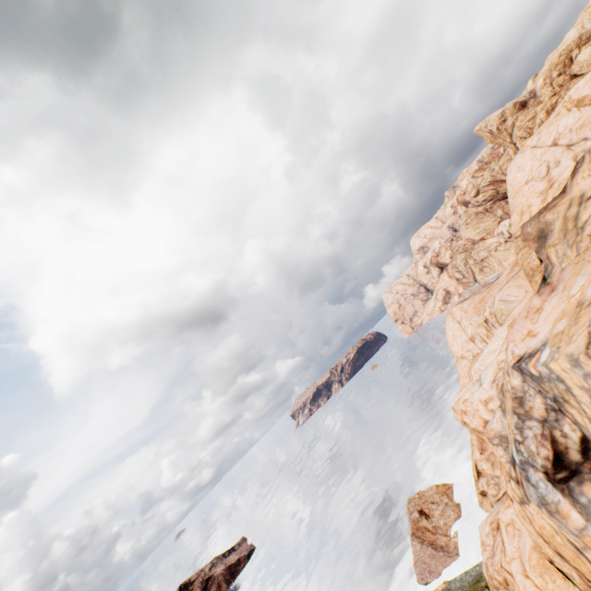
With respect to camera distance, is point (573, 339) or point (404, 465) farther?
point (404, 465)

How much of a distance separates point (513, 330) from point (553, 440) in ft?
13.2

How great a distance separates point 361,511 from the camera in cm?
5959

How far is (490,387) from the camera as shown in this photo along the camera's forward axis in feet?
50.1

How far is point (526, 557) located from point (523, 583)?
5.17 ft

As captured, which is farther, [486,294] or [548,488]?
[486,294]

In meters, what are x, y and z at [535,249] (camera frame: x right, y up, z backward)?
(17.54, 3.35, -21.62)

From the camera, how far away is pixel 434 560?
36.2m

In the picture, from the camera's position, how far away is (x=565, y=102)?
26.6m

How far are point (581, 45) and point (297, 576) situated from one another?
143 m

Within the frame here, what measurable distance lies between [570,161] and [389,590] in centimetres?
5338

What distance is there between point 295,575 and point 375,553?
2419cm

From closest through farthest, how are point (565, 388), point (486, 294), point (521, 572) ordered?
point (565, 388) → point (521, 572) → point (486, 294)

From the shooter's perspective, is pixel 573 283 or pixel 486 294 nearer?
pixel 573 283

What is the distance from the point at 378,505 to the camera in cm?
5653

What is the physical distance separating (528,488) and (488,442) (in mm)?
6203

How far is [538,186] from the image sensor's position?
92.6ft

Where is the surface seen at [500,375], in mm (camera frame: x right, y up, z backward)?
(10278, -3996, -14781)

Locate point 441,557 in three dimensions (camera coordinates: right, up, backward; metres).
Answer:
(17.77, -31.78, -35.88)

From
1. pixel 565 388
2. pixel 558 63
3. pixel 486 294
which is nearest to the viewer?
pixel 565 388

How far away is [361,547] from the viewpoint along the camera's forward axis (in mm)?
50438

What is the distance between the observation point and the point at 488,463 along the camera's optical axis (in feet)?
123

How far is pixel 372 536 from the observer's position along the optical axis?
50.5m
